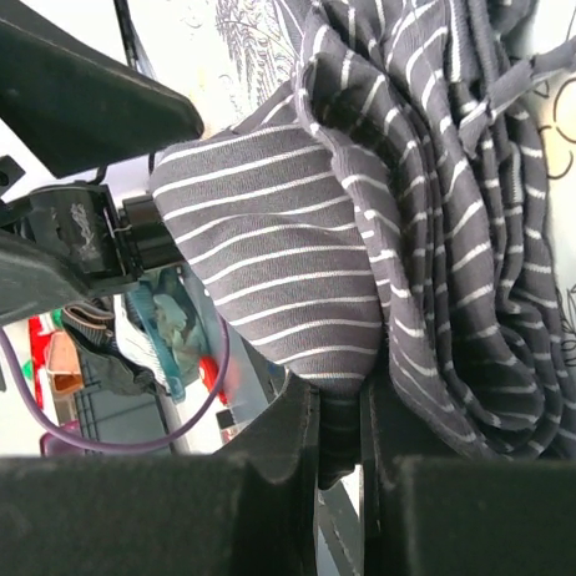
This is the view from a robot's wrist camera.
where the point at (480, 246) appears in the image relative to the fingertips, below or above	above
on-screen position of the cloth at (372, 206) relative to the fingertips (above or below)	above
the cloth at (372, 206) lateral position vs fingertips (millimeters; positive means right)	6
